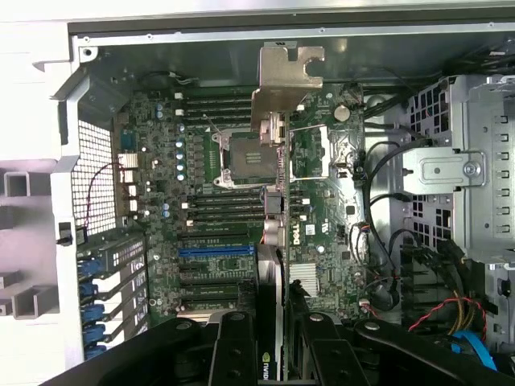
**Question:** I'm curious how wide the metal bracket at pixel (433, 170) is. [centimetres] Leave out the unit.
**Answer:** 4.8

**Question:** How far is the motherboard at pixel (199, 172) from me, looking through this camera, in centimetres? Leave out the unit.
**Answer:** 39.9

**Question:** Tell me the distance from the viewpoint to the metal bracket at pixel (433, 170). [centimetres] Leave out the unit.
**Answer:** 32.4

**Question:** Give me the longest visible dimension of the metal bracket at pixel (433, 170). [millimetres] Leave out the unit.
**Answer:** 84

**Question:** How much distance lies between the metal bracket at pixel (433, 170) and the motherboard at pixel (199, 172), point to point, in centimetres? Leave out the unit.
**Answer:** 26.5

